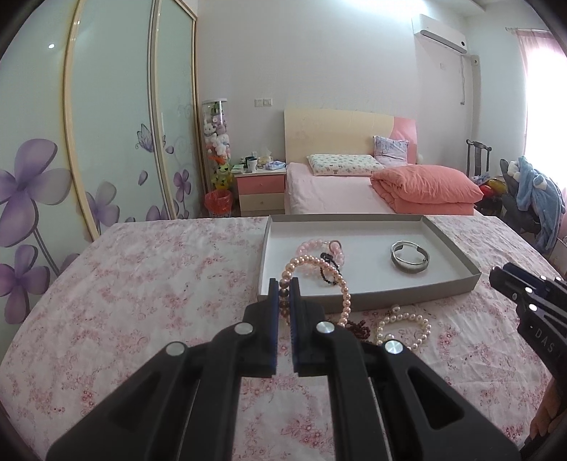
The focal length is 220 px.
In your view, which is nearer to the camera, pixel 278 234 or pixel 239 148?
pixel 278 234

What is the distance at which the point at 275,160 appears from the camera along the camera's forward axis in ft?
7.226

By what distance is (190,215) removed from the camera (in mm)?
1880

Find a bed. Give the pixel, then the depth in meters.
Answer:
(357, 183), 1.637 meters

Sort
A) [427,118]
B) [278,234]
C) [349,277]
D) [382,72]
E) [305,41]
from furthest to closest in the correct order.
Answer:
[427,118] > [382,72] > [305,41] > [278,234] > [349,277]

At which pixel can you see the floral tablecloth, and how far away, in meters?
(158,284), 0.292 meters

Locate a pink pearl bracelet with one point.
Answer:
(336, 275)

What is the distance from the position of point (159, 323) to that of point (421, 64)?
3.056 m

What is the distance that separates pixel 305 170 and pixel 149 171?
128.2cm

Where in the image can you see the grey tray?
[393,297]

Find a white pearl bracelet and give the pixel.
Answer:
[404,329]

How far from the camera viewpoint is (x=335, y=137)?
6.688ft

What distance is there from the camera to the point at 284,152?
2.173 meters

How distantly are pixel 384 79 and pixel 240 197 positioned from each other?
1993 millimetres

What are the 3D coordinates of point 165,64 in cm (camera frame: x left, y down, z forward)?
(89.3, -125.7, 114.4)

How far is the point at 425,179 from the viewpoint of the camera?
1094 millimetres

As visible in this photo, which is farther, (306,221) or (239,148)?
(239,148)

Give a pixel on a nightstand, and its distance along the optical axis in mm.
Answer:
(261, 188), 1990 mm

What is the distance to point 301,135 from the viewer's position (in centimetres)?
202.6

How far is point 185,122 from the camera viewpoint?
169.7 cm

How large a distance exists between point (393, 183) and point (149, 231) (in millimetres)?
1270

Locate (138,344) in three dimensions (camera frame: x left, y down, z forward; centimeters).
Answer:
(17.1, 13.5, 19.5)

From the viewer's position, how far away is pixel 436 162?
2224 mm
